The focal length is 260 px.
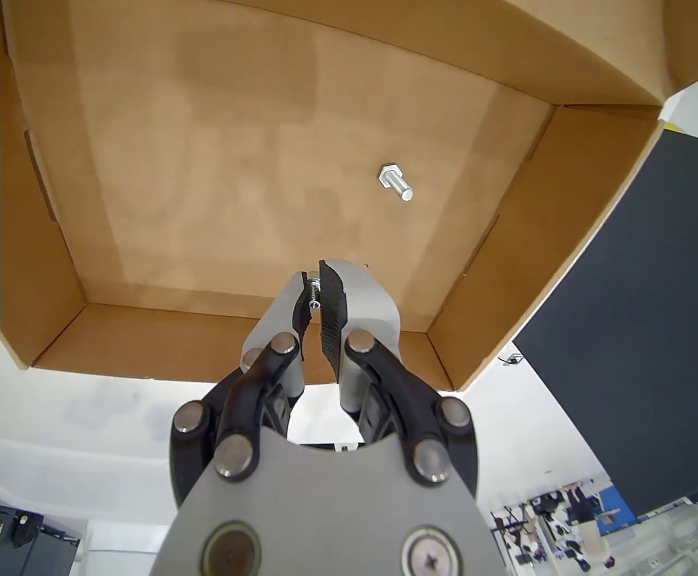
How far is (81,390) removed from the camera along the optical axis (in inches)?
10.80

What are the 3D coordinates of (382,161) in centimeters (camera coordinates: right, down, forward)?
(3.0, -7.3, 15.9)

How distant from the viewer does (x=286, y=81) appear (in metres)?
0.13

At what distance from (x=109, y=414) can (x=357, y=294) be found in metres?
0.38

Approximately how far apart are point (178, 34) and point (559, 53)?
0.17 metres

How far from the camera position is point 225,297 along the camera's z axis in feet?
0.70

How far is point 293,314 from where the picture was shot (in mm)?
104

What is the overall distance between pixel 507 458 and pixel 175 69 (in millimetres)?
4043

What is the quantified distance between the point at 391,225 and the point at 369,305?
0.10 meters

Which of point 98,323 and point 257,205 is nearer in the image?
point 257,205

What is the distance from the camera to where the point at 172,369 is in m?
0.17

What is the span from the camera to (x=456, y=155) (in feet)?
0.52

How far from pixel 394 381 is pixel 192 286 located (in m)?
0.18

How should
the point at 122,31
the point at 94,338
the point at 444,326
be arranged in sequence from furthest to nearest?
the point at 444,326, the point at 94,338, the point at 122,31

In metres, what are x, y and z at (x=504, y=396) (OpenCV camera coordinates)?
(1.291, 0.876, 1.889)

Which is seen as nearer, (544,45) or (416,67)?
(544,45)

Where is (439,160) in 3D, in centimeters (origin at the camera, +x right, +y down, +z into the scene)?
(6.7, -7.6, 16.1)

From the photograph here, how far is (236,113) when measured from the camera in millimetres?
139

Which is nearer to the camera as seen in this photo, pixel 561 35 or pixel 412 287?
pixel 561 35

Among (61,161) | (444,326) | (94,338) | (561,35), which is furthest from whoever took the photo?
(444,326)

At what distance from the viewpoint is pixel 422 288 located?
22.4cm

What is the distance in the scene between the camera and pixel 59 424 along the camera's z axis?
312 millimetres

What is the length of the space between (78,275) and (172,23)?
0.18m
